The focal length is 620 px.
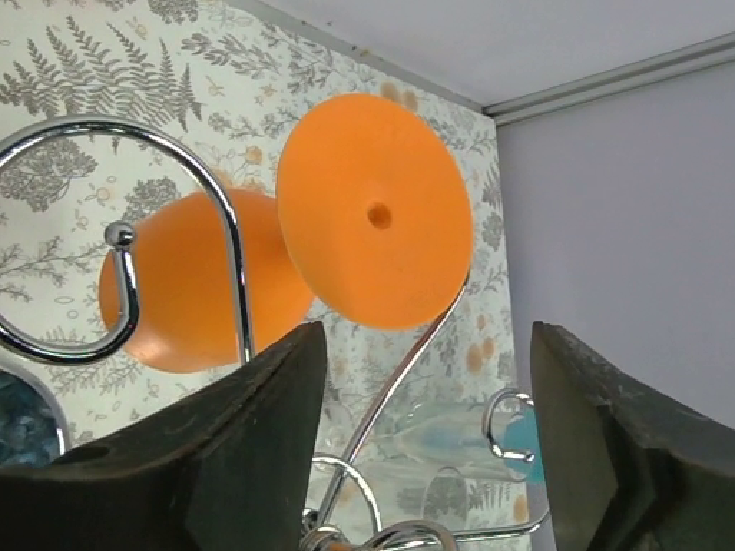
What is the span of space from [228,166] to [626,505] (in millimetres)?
530

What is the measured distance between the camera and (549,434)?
0.399 ft

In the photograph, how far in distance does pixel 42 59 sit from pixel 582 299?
70.0 centimetres

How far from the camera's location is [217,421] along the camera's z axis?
89 millimetres

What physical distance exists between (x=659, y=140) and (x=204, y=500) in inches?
33.65

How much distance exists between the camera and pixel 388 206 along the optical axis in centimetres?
19.8

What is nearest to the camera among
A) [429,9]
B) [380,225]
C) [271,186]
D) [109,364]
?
[380,225]

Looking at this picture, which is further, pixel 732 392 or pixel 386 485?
pixel 732 392

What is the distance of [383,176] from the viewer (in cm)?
19.8

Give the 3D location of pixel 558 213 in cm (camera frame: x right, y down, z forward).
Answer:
(28.5, -9.2, 89.0)

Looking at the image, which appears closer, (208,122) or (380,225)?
(380,225)

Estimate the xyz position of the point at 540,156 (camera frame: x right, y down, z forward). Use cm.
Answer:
(26.5, -18.1, 90.9)

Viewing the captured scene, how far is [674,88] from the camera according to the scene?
77.7 centimetres

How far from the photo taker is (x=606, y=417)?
0.271 feet

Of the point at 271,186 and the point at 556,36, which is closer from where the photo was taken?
the point at 271,186

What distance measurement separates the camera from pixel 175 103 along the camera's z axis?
0.53 meters

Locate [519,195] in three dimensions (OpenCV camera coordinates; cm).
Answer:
(23.7, -12.4, 93.2)

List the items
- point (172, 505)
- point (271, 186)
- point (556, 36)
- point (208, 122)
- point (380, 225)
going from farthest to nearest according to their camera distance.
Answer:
point (556, 36)
point (271, 186)
point (208, 122)
point (380, 225)
point (172, 505)

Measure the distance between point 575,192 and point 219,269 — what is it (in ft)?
2.37

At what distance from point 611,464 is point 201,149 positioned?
51.3cm

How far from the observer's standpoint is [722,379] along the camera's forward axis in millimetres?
734

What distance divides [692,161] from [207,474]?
33.03 inches

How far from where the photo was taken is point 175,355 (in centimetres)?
29.7
